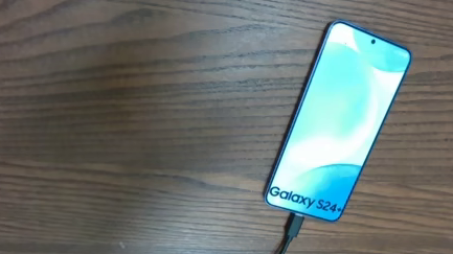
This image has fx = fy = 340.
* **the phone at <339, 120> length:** 6.4 in
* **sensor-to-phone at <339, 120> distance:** 11.3 in
